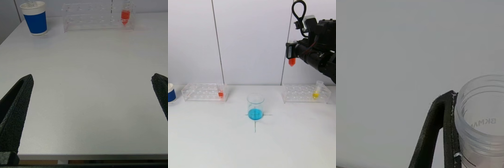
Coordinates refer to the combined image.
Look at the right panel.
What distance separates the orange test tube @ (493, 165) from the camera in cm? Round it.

It's about 10 cm away.

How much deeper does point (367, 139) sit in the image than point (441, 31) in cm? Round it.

Estimated 13 cm.

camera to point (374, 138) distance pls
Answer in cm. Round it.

It's roughly 44 cm from the lens.

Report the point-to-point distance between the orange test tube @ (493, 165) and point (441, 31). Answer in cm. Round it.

The distance is about 24 cm.

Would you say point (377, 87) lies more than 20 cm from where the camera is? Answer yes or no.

Yes

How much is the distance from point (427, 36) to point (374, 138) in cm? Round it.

My estimate is 19 cm.

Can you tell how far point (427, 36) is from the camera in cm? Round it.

Roughly 33 cm from the viewpoint.

